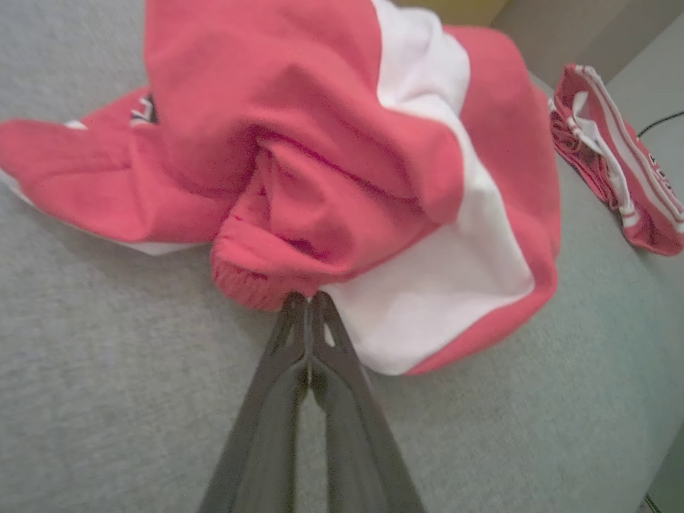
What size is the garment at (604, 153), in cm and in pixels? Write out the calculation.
Real size ≈ 17.4 cm
Edge pixels: (558, 84), (672, 255)
Size in the image = √((672 − 558)² + (255 − 84)²) = 206 px
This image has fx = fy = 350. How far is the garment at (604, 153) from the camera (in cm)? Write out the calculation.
Depth = focal length × real size / size in the image = 350 × 17.4 / 206 = 29.6 cm
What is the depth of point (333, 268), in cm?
9.0
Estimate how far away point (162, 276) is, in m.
0.11
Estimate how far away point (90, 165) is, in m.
0.10
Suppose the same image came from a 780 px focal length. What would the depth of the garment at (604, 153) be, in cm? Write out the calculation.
Depth = focal length × real size / size in the image = 780 × 17.4 / 206 = 65.9 cm
